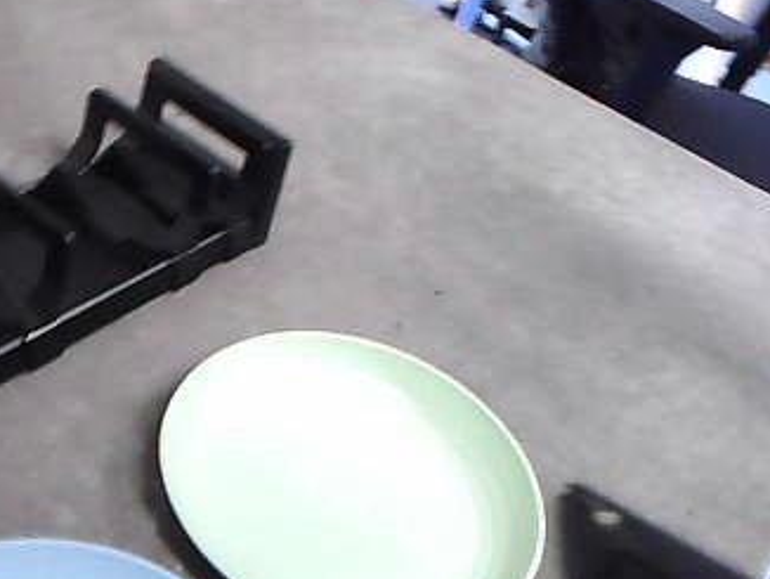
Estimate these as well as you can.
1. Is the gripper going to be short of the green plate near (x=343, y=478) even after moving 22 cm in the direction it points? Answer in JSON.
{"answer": true}
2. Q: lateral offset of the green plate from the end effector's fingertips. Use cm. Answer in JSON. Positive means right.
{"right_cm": 4.2}
